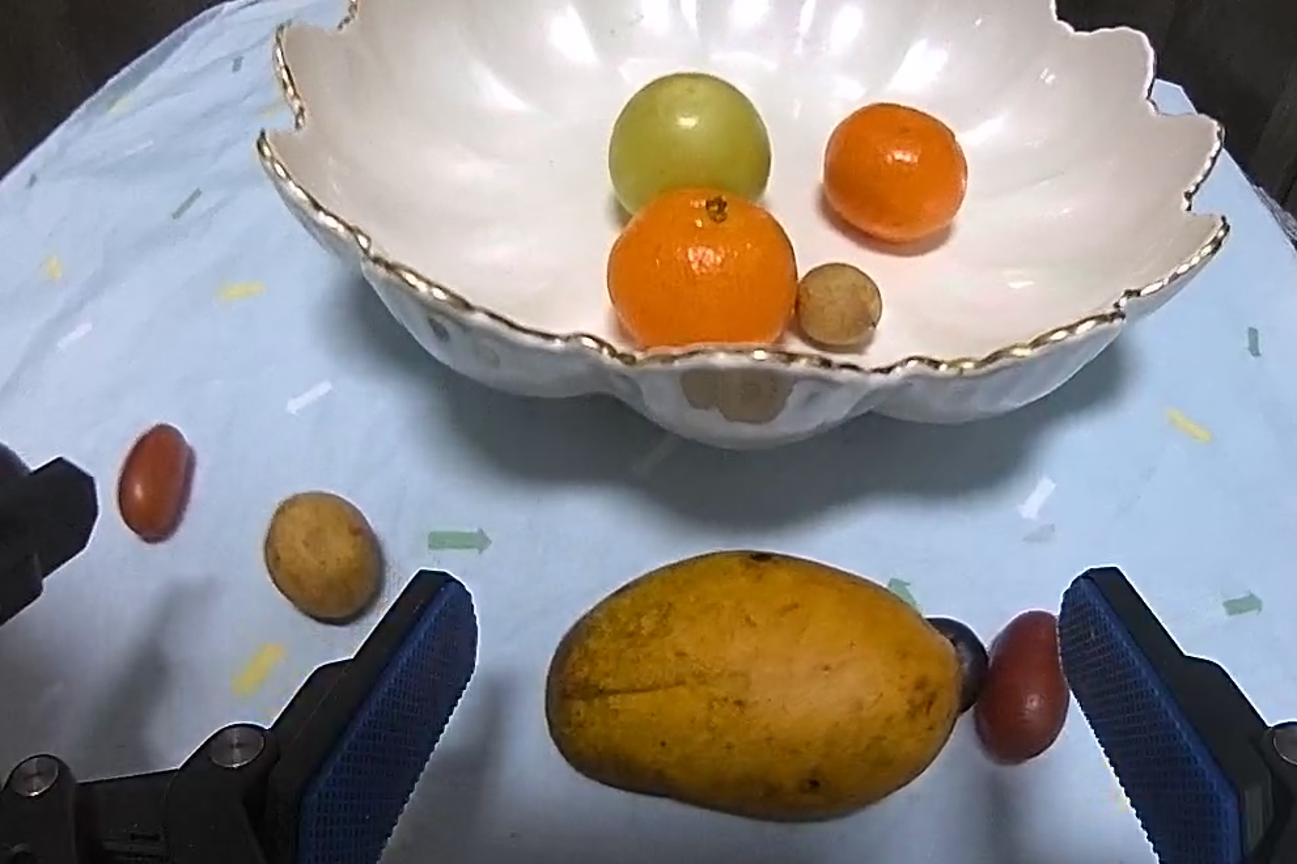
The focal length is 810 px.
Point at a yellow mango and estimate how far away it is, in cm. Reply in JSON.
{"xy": [754, 682], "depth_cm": 12.7}
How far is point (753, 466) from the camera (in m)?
0.20
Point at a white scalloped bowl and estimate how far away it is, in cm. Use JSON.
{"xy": [441, 104], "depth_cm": 26.0}
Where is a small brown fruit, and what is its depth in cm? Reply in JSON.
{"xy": [838, 303], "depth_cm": 20.7}
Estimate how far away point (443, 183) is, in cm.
23.9
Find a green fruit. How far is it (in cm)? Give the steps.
Pixel: (690, 139)
Endpoints: (608, 151), (767, 130)
Apparent span = √((767 - 608)² + (151 - 130)²) = 160 px
True span ≈ 4.6 cm
Depth = focal length · true span / apparent span = 810 · 4.6 / 160 = 23.3 cm
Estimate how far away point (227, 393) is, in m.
0.19
